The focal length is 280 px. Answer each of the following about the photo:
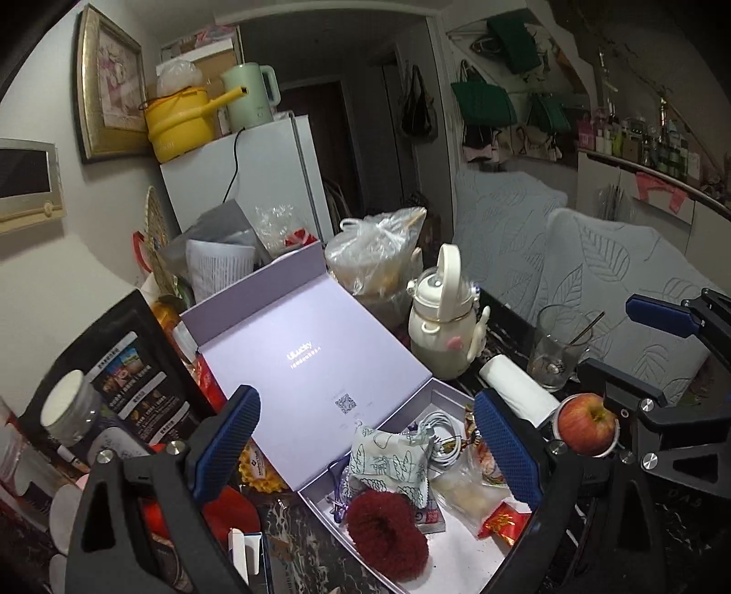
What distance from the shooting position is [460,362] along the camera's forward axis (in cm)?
33.4

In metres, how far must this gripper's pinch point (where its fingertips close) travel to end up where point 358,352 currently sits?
0.189

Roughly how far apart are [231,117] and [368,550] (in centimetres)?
95.2

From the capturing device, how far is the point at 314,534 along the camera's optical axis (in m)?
0.223

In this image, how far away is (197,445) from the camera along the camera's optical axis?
6.8 cm

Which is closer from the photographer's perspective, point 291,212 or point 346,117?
point 291,212

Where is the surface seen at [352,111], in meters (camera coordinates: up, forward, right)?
(2.358, 2.737, -0.142)

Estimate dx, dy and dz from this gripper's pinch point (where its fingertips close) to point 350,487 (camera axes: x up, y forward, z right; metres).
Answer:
(-0.129, 0.091, -0.012)

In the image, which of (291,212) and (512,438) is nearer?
(512,438)

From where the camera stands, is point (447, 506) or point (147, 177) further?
point (147, 177)

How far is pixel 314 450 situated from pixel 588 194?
1.615 m

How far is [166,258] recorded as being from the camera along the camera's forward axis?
390 mm

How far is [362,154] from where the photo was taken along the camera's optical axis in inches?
120.82

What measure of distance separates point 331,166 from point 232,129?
8.812ft

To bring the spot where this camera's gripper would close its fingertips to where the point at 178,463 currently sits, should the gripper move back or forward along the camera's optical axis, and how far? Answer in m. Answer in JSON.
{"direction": "back", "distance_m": 0.071}

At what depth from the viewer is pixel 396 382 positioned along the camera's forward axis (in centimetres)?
30.4

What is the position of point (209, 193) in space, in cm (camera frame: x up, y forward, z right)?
(33.2, 66.3, -43.8)

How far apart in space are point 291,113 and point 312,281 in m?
0.655

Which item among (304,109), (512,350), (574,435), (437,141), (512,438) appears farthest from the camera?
(304,109)

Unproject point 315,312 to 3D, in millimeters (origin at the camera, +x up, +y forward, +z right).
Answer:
(-4, 344, -59)

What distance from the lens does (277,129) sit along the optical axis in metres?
0.658

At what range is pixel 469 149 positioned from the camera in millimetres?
1413

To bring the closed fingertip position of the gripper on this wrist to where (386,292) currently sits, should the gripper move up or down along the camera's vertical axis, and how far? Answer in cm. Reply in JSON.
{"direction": "up", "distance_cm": 6.0}

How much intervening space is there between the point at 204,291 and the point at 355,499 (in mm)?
368

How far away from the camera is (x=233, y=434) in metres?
0.083

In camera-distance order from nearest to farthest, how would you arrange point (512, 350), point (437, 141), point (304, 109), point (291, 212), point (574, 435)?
1. point (574, 435)
2. point (512, 350)
3. point (291, 212)
4. point (437, 141)
5. point (304, 109)

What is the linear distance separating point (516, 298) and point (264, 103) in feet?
2.919
